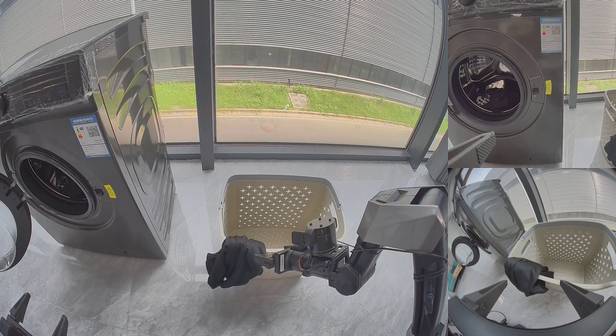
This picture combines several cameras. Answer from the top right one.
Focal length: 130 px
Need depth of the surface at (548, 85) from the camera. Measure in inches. I'd say 18.1in.
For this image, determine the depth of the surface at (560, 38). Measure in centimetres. Somewhere near 38.4cm.
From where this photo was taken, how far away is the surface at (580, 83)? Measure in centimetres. The surface at (580, 83) sits about 113.5cm away.
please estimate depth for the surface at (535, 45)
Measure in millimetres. Approximately 401mm.
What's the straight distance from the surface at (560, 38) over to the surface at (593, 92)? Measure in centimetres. ~96.4cm
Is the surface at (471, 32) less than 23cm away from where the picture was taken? no
